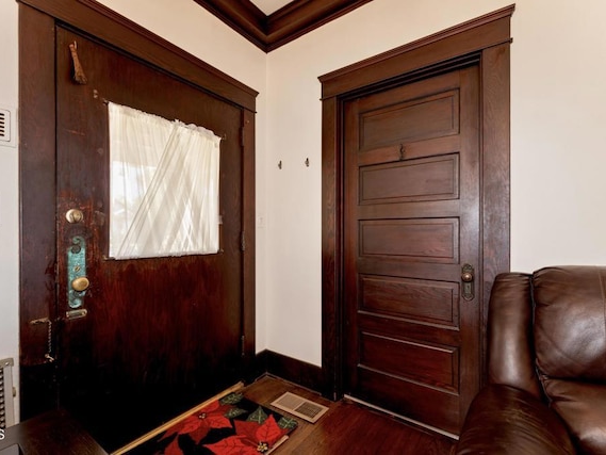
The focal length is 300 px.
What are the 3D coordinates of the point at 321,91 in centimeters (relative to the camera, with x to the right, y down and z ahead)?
(12, -95, 210)

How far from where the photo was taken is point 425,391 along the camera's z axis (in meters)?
1.75

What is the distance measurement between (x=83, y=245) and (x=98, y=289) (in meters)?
0.22

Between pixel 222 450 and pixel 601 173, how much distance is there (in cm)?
219

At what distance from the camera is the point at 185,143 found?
1774 mm

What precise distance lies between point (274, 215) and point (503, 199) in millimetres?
1495

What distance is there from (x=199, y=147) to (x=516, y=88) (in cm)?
174

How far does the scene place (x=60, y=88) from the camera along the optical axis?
4.31ft

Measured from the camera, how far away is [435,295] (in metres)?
1.74

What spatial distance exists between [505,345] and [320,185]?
4.51ft

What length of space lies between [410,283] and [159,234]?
148 cm

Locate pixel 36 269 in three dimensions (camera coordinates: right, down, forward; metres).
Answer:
(-1.12, 0.17, 1.25)

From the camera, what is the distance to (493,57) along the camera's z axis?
1.53 metres

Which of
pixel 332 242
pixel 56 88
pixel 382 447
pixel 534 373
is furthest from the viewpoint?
pixel 332 242

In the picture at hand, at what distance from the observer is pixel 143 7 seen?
1.60 m

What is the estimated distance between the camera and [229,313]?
2.10m

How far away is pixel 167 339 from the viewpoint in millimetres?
1724

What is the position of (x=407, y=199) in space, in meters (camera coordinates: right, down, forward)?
(0.63, -0.17, 1.81)

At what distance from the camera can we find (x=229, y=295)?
210 centimetres

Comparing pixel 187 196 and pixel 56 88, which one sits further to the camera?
pixel 187 196

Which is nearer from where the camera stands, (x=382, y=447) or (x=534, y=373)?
(x=534, y=373)

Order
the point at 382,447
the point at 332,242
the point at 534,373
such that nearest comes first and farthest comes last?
the point at 534,373
the point at 382,447
the point at 332,242

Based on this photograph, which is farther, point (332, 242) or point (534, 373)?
point (332, 242)
